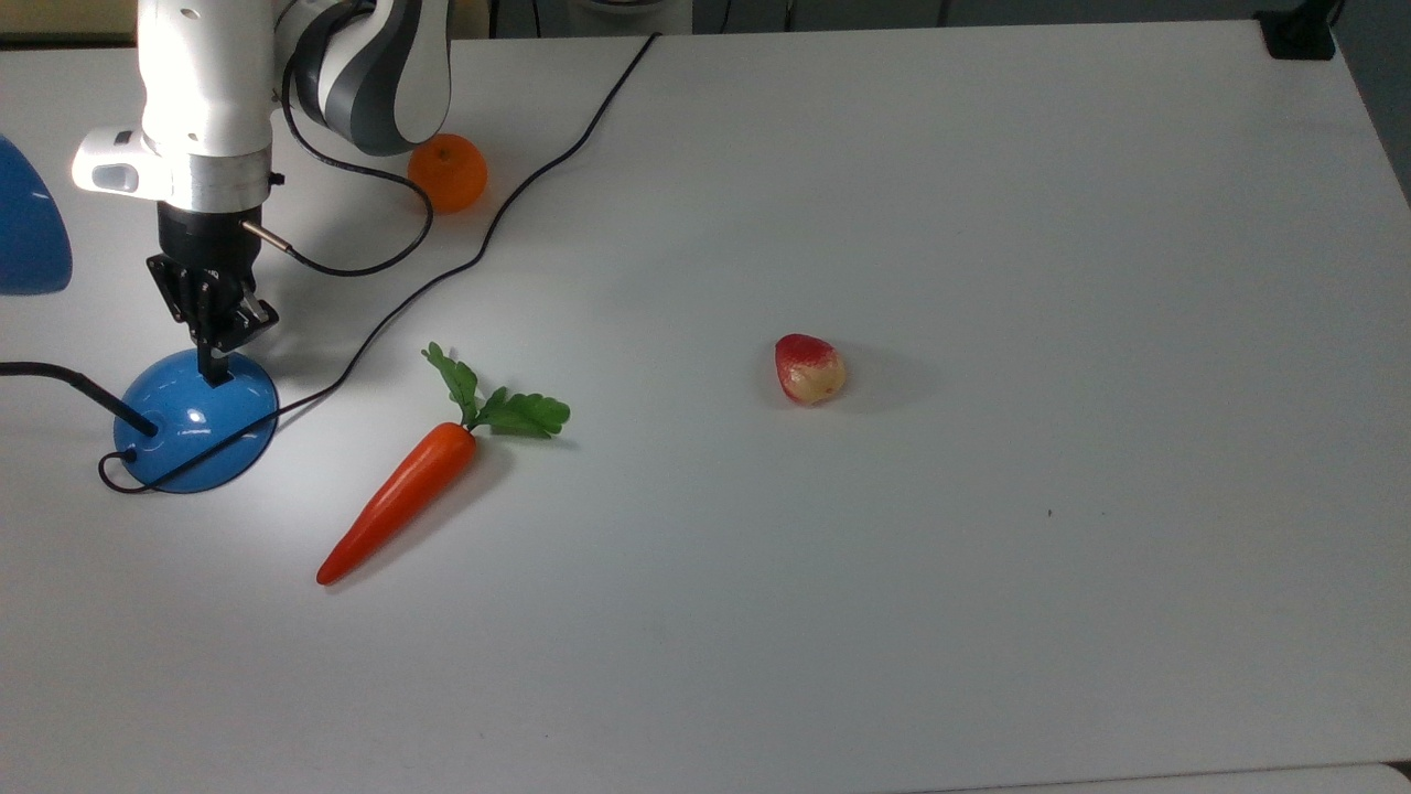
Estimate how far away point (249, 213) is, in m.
0.770
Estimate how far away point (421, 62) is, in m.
0.725
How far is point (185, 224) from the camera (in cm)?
74.1
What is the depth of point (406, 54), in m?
0.716
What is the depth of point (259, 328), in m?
0.800
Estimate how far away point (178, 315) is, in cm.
83.6
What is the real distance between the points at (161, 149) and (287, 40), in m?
0.120
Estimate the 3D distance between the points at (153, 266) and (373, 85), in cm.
27.5
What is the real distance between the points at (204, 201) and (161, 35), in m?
0.120
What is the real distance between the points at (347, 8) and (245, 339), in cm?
27.6
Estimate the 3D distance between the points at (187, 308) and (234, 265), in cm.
7.8
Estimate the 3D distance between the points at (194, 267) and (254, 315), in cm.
5.9
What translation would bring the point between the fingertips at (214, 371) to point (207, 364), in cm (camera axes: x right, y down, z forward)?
0.4, -0.5, -1.9
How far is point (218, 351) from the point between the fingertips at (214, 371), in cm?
3.8
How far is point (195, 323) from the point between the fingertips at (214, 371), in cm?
5.6
